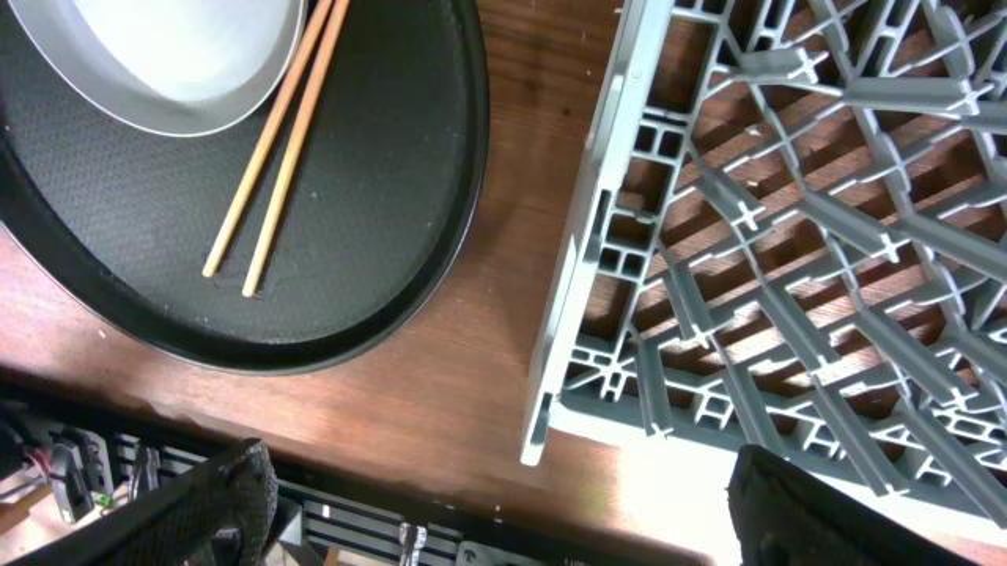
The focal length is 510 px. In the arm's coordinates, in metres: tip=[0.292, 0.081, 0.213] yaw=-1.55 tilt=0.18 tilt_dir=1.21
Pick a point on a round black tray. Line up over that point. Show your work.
Round black tray: at (117, 194)
Spot straight below the gripper: (563, 208)
Gap right in the image ≈ -0.307 m
Gap up in the image ≈ -0.004 m
Image right, in the arm's axes = (cos(yaw), sin(yaw)) = (cos(-1.55), sin(-1.55)) = (0.021, -1.000)
Image up, in the arm's axes = (-sin(yaw), cos(yaw)) = (1.000, 0.021)
Move = gap right * image right + gap up * image up = -0.307 * (0.021, -1.000) + (-0.004) * (1.000, 0.021) = (-0.010, 0.307) m
Goal = tip + move = (0.292, 0.081) + (-0.010, 0.307) = (0.282, 0.388) m
Length of the move = sqrt((-0.010)^2 + 0.307^2) = 0.307 m
Lined up already (within 0.02 m)? 0.307 >= 0.02, so no
